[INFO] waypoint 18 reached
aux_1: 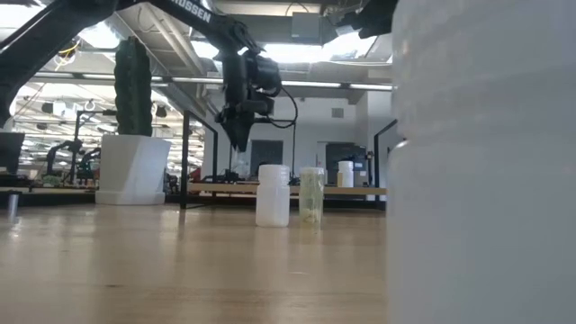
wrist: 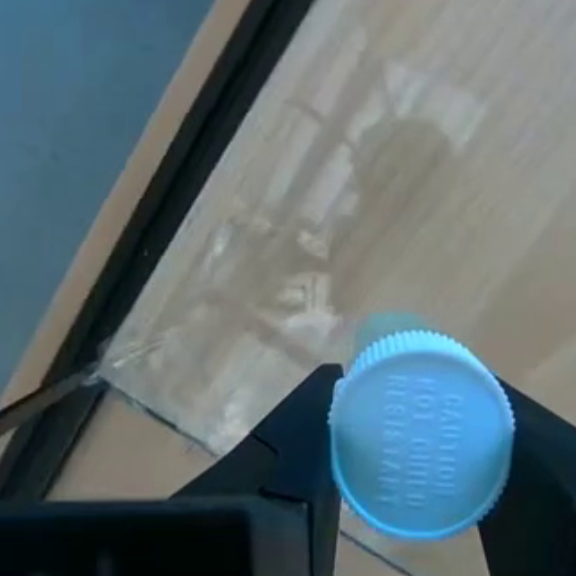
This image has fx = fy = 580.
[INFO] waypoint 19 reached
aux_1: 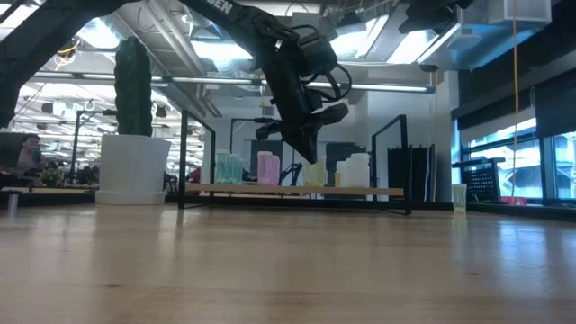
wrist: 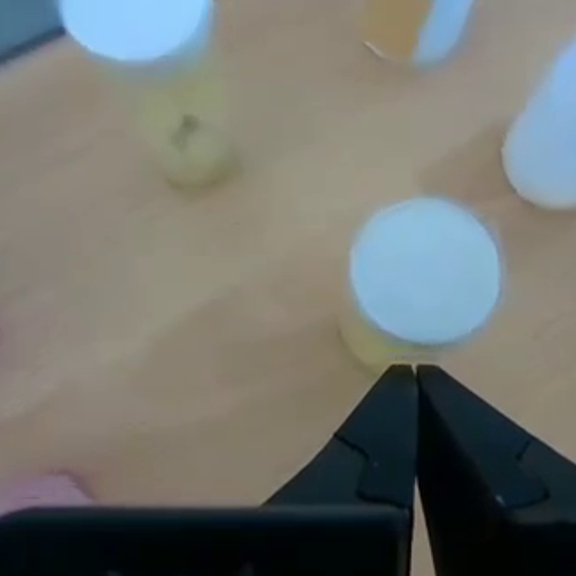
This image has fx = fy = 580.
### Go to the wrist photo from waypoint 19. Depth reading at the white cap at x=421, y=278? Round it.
0.10 metres.

